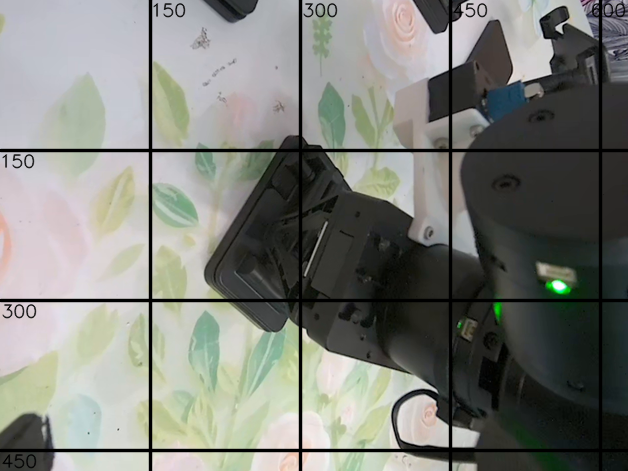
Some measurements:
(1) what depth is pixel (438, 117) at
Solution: 223 mm from the camera.
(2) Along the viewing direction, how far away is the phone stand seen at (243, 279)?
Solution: I'd say 278 mm.
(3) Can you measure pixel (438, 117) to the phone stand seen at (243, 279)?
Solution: About 143 mm apart.
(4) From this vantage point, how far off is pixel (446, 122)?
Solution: Pixel (446, 122) sits about 220 mm away.
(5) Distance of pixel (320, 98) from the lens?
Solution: Around 330 mm.
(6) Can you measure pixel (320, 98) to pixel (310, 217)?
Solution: Around 118 mm, point to point.
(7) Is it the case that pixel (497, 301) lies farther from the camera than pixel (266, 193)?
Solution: no
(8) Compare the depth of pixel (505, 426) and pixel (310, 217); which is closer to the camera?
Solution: Pixel (505, 426) sits closer.
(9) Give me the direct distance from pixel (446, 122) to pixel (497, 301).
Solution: Straight line: 114 mm.
